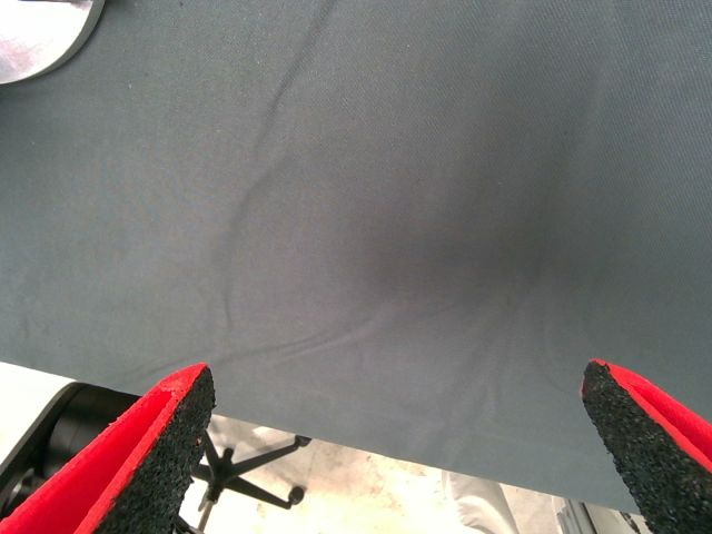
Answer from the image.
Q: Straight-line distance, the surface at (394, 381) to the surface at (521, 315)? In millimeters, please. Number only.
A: 83
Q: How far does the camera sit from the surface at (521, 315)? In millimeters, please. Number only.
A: 227
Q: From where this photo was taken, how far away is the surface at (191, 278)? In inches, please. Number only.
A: 9.0
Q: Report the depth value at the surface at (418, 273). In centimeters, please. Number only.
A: 21.9
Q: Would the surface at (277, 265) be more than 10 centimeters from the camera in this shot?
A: yes
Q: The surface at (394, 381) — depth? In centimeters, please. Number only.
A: 25.7
